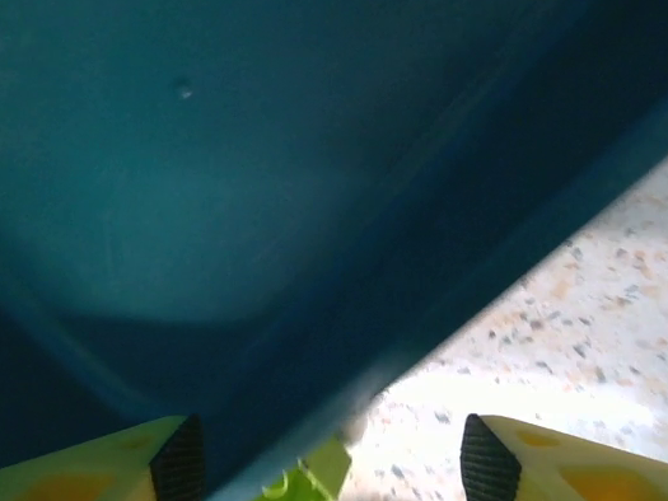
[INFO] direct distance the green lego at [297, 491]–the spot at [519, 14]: 14 centimetres
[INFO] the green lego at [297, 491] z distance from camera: 15 centimetres
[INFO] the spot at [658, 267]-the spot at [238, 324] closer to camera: the spot at [658, 267]
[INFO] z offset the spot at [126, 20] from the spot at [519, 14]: 3 centimetres
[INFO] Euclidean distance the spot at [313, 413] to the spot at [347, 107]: 8 centimetres
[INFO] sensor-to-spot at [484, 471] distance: 8 centimetres
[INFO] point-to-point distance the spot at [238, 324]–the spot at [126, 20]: 9 centimetres
